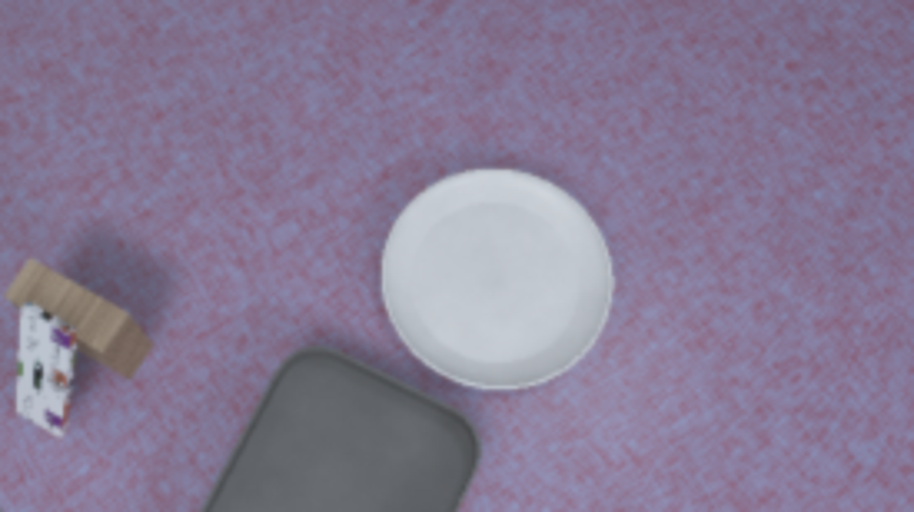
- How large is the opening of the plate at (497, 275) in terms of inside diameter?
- 199 millimetres
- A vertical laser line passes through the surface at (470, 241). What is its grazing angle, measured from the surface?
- 90 degrees
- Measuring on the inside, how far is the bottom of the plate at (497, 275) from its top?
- 14 millimetres
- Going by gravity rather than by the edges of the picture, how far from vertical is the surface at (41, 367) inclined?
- 32 degrees
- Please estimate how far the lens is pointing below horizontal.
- 70 degrees
